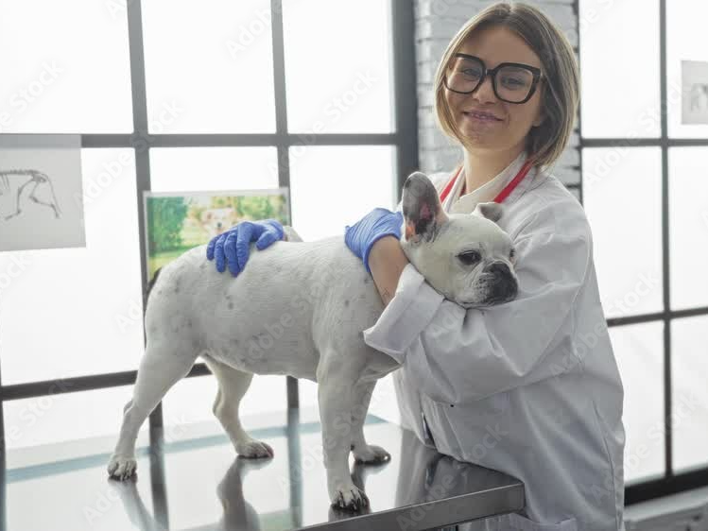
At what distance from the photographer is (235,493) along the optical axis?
1.33 m

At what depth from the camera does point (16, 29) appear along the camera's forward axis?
1.95 meters

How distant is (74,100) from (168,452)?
0.97 m

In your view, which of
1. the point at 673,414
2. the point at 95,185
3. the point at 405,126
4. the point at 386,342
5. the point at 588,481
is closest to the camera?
the point at 386,342

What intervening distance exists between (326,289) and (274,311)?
97mm

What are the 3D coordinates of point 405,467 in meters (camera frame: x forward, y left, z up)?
(1.43, -0.10, -0.37)

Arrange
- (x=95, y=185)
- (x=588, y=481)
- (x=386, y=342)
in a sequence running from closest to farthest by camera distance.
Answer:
(x=386, y=342), (x=588, y=481), (x=95, y=185)

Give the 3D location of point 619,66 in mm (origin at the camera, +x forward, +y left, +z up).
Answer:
(2733, -942, 706)

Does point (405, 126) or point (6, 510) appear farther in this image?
point (405, 126)

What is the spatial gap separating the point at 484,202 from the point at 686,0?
1932 millimetres

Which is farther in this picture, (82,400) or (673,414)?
(673,414)

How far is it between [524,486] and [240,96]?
139 cm

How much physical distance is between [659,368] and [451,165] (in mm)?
1264

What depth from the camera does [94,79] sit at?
2.04 m

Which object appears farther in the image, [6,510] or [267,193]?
[267,193]

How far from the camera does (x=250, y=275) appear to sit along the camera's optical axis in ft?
4.28

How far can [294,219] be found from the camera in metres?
2.31

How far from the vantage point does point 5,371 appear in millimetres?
2001

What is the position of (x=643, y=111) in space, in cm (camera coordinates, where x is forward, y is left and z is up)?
(280, -105, 56)

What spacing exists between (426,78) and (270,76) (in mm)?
464

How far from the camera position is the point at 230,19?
219 centimetres

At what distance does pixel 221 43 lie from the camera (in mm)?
2184

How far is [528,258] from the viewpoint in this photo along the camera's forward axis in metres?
1.27
